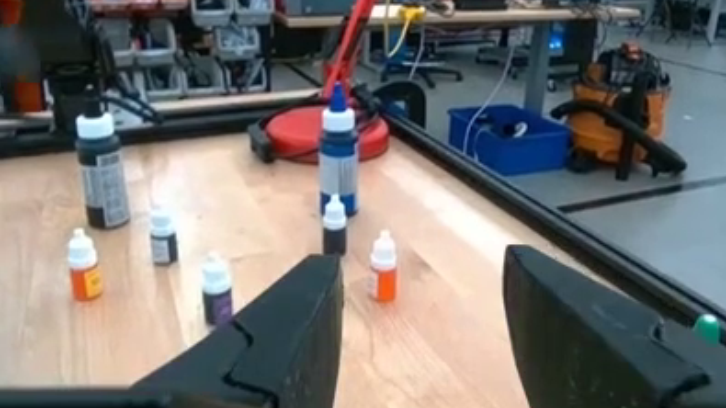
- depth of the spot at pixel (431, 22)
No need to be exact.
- Approximately 2.44 m.
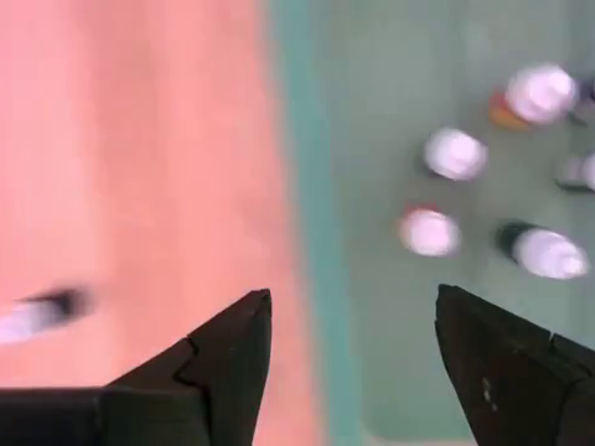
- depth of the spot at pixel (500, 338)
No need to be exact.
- Approximately 0.07 m.
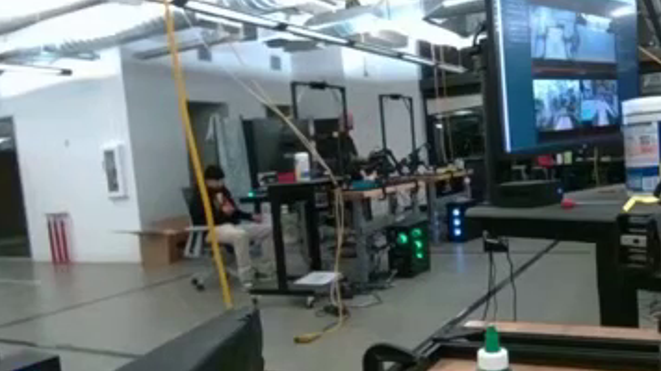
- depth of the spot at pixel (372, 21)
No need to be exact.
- Approximately 5.52 m.
